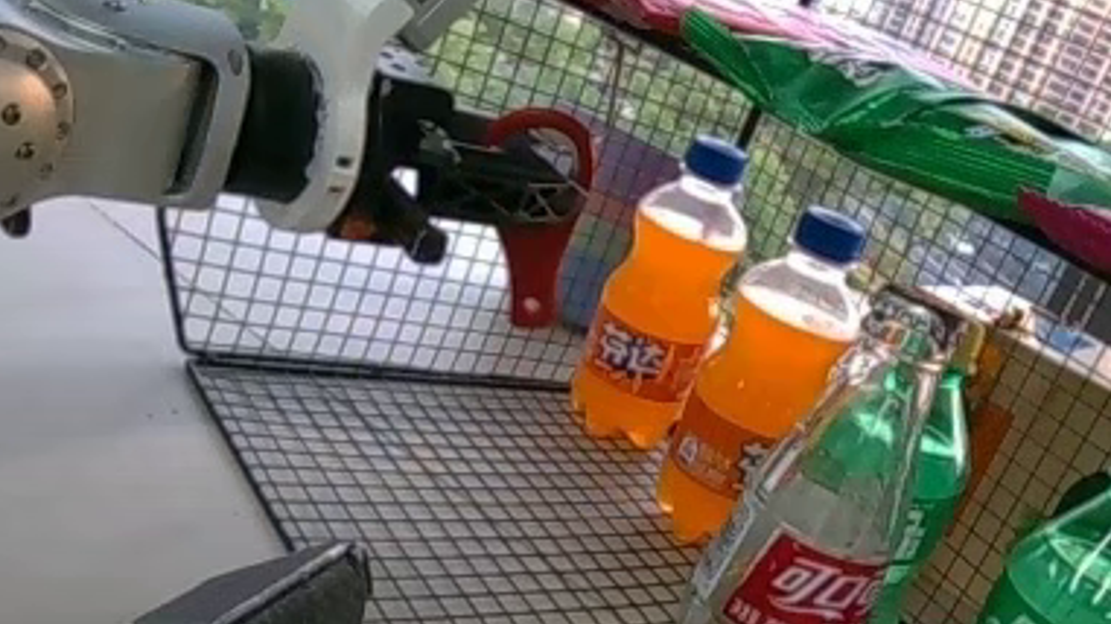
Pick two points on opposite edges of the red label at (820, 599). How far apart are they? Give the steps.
True size ≈ 3.8 cm
Endpoints: (750, 573), (867, 618)
Size in pixels = √((867 − 750)² + (618 − 573)²) = 125 px
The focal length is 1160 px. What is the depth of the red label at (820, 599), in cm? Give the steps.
Distance = focal length × true size / size in pixels = 1160 × 3.8 / 125 = 35.3 cm
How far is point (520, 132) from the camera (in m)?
0.422
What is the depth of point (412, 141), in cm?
39.5
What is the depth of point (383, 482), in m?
0.470
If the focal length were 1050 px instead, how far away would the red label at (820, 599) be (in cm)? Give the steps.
Distance = focal length × true size / size in pixels = 1050 × 3.8 / 125 = 31.9 cm
